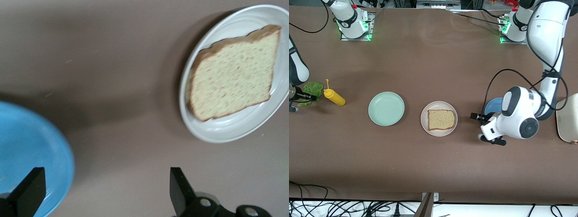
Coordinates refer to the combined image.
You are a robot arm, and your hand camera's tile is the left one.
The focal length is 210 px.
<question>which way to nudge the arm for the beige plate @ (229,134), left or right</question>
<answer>right</answer>
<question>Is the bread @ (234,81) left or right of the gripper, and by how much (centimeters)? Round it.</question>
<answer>17 cm right</answer>
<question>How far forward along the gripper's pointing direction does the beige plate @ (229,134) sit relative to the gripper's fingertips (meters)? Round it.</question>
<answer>0.17 m</answer>
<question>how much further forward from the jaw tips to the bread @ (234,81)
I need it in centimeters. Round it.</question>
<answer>14 cm</answer>
